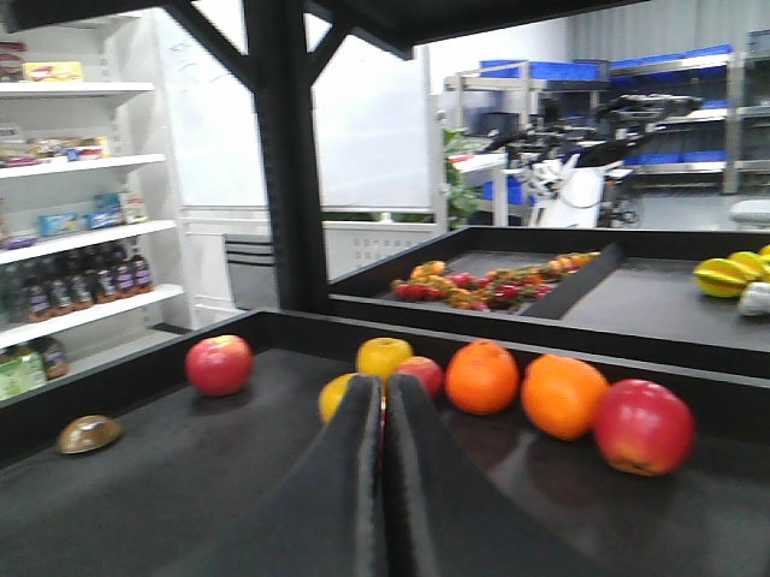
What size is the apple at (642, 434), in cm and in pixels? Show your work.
Actual size ~ 9.2 cm
Opposite edges: (635, 472), (653, 382)
Apparent size = sqrt((653 - 635)**2 + (472 - 382)**2) = 92 px
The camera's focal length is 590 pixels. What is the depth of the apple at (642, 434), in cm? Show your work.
Depth = focal length * actual size / apparent size = 590 * 9.2 / 92 = 59.0 cm
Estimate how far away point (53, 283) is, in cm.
239.7
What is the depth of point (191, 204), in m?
2.330
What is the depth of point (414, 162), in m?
1.679
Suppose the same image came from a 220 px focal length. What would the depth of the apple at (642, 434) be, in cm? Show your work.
Depth = focal length * actual size / apparent size = 220 * 9.2 / 92 = 22.0 cm
